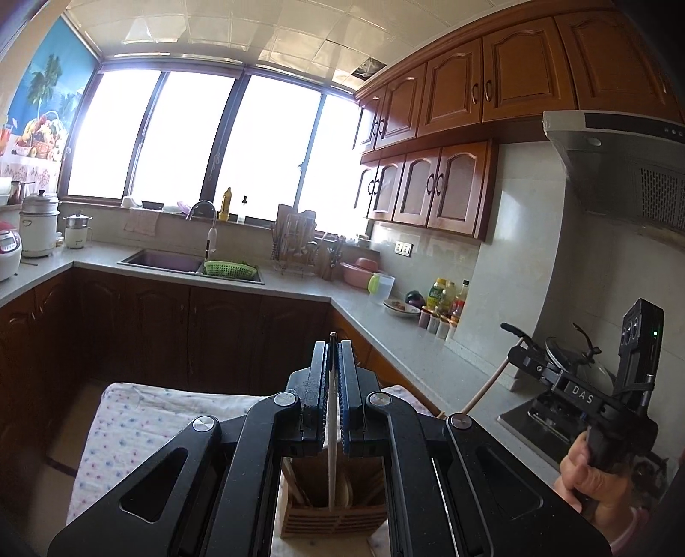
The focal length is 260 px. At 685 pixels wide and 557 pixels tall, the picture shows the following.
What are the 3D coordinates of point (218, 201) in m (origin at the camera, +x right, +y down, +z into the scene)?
(-0.787, -0.565, 1.690)

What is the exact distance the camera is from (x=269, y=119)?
1694 mm

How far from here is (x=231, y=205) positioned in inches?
66.31

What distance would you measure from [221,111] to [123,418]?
1.986 metres

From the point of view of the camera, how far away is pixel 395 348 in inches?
35.24

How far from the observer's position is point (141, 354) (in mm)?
1095

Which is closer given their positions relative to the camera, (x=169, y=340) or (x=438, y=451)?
(x=438, y=451)

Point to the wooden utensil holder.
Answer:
(330, 520)

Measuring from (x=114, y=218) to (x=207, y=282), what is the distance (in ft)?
3.207

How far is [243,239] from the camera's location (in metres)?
1.660

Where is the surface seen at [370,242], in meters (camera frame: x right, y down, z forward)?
(0.343, -0.322, 2.172)

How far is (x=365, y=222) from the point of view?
2.142 meters

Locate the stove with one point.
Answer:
(568,364)

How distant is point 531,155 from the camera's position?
0.677 meters

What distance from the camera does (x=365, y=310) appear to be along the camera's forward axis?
4.243 feet

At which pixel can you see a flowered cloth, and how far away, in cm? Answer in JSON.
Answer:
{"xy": [141, 425], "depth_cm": 34.9}

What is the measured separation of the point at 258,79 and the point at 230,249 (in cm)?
136.2

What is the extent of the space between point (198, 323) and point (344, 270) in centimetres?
101.1

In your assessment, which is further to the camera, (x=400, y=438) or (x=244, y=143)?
(x=244, y=143)

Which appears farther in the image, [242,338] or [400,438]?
[242,338]

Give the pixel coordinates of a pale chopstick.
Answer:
(330, 462)
